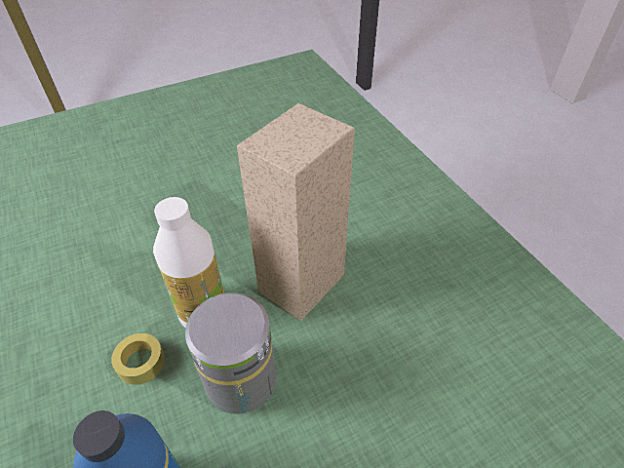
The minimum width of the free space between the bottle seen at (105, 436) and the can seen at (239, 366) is 5.9 centimeters.
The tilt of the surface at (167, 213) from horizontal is 0°.
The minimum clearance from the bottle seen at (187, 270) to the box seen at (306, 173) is 4.0 centimeters.
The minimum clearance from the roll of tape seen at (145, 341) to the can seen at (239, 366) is 5.0 centimeters.
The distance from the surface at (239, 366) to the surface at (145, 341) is 15.9 centimeters.
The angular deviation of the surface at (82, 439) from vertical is 90°.
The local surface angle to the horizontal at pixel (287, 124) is 0°.
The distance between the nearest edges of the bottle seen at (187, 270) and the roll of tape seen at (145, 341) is 3.4 centimeters.
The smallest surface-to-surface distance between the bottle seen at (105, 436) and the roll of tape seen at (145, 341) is 7.7 centimeters.
